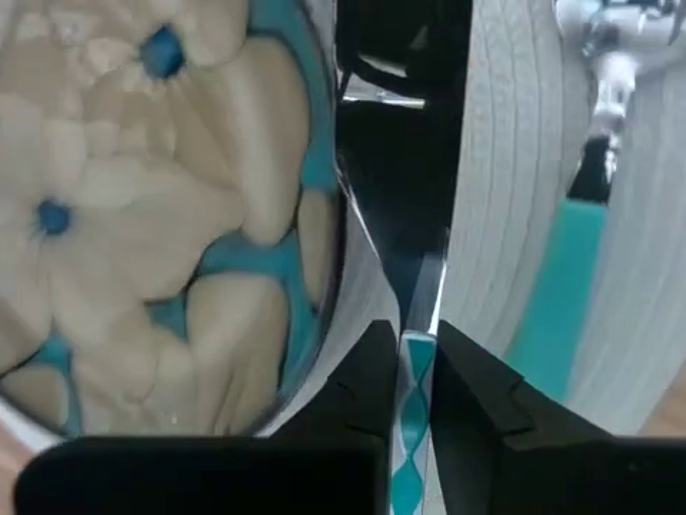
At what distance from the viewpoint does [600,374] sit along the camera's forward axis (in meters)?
0.12

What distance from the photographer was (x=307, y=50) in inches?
4.18

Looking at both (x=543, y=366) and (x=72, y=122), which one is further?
(x=72, y=122)

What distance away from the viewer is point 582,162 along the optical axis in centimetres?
10.9

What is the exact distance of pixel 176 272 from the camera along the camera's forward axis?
164 mm

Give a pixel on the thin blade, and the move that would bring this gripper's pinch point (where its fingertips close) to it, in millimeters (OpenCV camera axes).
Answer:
(413,318), offset (0, -6, -9)

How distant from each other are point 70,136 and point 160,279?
59 millimetres

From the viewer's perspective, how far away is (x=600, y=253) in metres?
0.11

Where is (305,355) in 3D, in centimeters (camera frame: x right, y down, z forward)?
(-1.1, 2.8, 13.3)

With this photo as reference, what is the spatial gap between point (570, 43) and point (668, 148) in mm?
33

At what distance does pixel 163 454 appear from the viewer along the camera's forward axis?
0.03 meters

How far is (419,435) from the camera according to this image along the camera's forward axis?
0.09 meters

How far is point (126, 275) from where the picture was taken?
0.17 meters

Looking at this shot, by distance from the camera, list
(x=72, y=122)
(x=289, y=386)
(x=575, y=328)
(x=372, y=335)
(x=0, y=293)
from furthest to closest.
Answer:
(x=0, y=293) → (x=72, y=122) → (x=289, y=386) → (x=575, y=328) → (x=372, y=335)

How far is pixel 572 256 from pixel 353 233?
5.5 cm

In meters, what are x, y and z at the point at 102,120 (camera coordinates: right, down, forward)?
(-0.080, -0.046, 0.158)

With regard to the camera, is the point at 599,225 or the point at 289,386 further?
the point at 289,386

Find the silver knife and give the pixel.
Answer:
(420,286)
